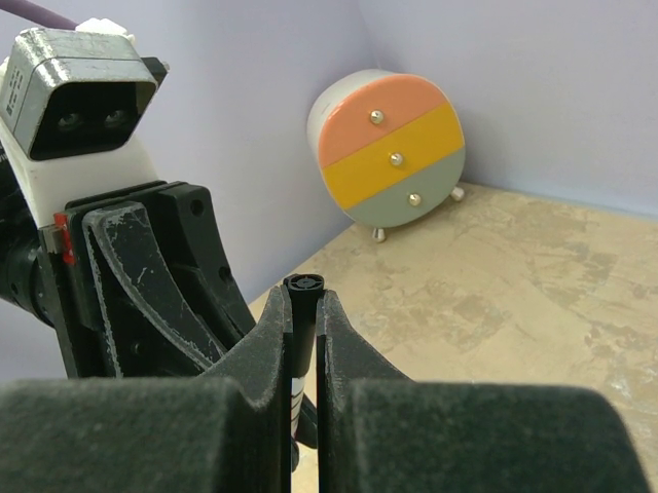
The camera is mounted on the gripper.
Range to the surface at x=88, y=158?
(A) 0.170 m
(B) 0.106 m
(A) 0.170 m
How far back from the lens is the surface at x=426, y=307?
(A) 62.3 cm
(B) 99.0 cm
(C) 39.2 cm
(A) 62.3 cm
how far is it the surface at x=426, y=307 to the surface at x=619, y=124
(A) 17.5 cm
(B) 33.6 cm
(B) 33.6 cm
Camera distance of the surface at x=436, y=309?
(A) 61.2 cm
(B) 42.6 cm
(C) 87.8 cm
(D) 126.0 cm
(A) 61.2 cm
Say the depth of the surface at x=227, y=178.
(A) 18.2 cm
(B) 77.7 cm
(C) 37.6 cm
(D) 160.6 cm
(B) 77.7 cm
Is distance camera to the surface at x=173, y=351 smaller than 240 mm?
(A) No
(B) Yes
(B) Yes
